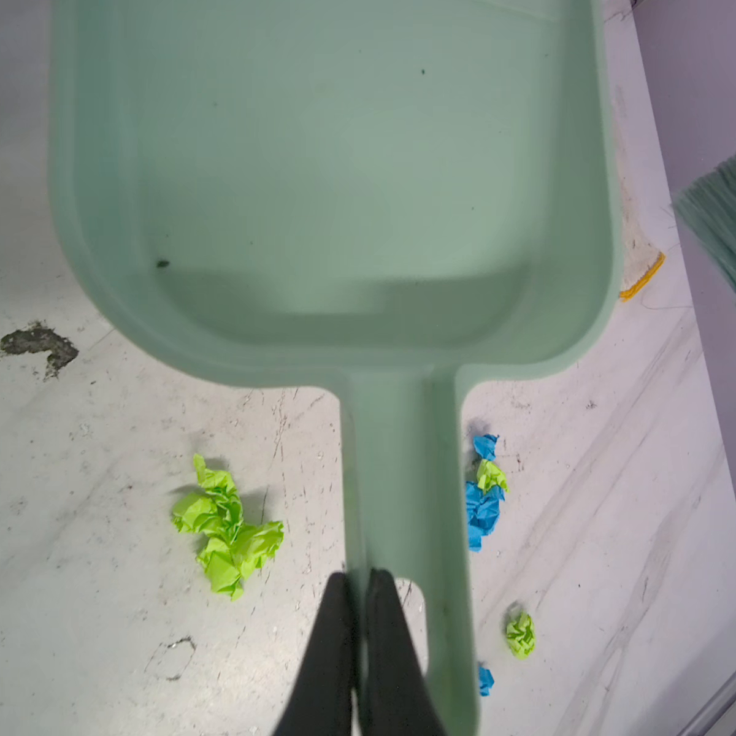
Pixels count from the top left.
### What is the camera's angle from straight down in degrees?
25

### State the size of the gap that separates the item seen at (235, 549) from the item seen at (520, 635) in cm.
20

